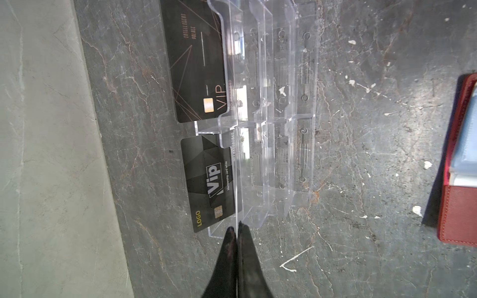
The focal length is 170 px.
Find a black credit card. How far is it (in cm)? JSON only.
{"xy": [192, 28], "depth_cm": 12.6}
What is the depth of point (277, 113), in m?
0.21
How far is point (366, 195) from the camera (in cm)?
20.2
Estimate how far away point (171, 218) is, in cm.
32.6
